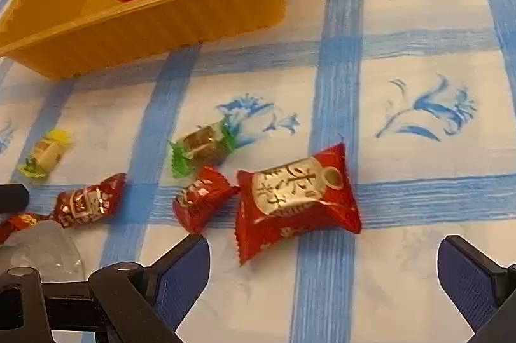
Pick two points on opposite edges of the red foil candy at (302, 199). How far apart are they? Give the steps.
True size ≈ 6.0 cm
Endpoints: (236, 218), (351, 187)
Apparent size = √((351 − 236)² + (218 − 187)²) = 119 px
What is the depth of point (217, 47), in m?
0.34
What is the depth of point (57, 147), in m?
0.31
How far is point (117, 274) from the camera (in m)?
0.09
